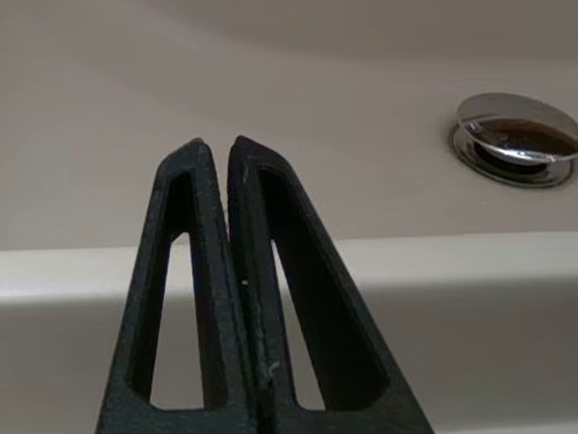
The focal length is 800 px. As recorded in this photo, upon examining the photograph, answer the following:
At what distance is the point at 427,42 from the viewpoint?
1.638 ft

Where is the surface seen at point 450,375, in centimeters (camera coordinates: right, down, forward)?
(3.6, 3.7, 19.9)

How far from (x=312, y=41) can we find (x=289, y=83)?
37 millimetres

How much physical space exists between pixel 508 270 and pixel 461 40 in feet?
1.13

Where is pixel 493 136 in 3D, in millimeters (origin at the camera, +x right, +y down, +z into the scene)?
(102, -41, 438)

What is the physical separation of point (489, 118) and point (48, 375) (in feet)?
1.08

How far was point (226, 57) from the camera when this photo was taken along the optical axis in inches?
18.14

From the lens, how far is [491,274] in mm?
183

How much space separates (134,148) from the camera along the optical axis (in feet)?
1.15

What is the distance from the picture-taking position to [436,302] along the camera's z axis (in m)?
0.18

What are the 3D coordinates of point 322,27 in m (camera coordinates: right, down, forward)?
(0.017, -0.110, 0.478)

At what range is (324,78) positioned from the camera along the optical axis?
1.552 feet

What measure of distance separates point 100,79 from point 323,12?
154 millimetres

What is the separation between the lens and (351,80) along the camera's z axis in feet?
1.56

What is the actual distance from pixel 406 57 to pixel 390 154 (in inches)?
3.65

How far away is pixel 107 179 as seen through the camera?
0.32 m

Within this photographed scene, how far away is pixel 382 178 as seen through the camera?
41.2 centimetres
